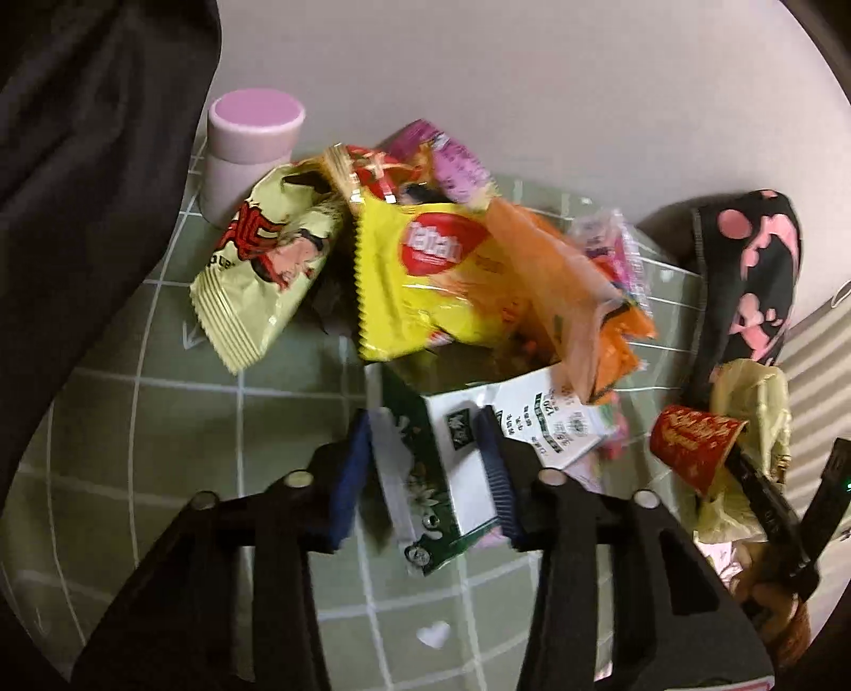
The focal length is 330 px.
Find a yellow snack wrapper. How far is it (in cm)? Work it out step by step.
Pixel: (432, 274)
Opposite edges: (436, 203), (445, 342)
Size in the image = √((445 - 436)² + (342 - 203)²) = 139 px
Real size ≈ 6.2 cm
Distance from the camera = focal length × real size / size in the image = 330 × 6.2 / 139 = 14.7 cm
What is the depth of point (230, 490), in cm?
10.1
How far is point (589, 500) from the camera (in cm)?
6.5
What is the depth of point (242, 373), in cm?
12.4
